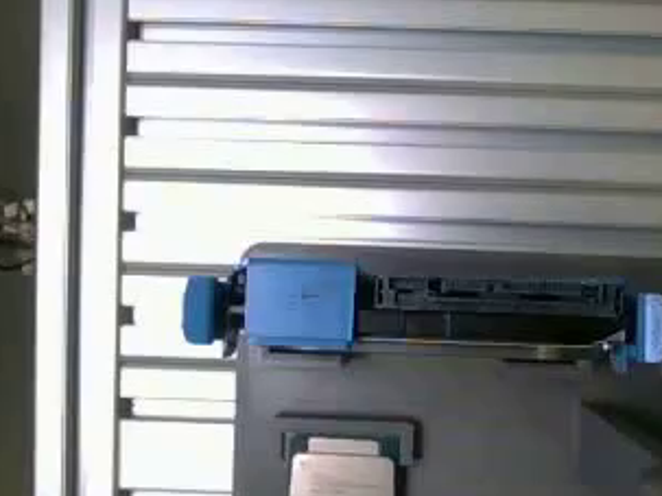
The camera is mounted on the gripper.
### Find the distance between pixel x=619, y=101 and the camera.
approximately 35.8 centimetres

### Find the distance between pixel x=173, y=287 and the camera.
approximately 37.5 centimetres

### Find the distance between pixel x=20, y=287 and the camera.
approximately 125.1 centimetres

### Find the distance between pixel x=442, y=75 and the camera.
approximately 36.7 centimetres

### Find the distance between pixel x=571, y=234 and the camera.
approximately 35.8 centimetres

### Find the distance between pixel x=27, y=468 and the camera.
approximately 124.5 centimetres

